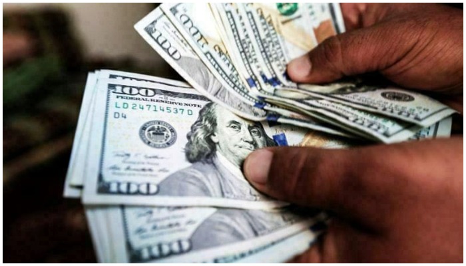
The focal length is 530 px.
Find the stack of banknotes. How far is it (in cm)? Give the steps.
Position in the image: (213, 131)
Edge pixels: (66, 195), (431, 99)
Apparent span = sqrt((431 - 66)^2 + (195 - 99)^2) = 377 px
True span ≈ 21.9 cm
Depth = focal length * true span / apparent span = 530 * 21.9 / 377 = 30.8 cm
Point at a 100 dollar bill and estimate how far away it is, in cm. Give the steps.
Position in the image: (198, 233)
Edge pixels: (110, 237), (324, 217)
Apparent span = sqrt((324 - 110)^2 + (237 - 217)^2) = 215 px
True span ≈ 10.9 cm
Depth = focal length * true span / apparent span = 530 * 10.9 / 215 = 26.9 cm
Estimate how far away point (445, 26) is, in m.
0.342
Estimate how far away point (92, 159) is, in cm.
27.4
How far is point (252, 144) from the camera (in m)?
0.311
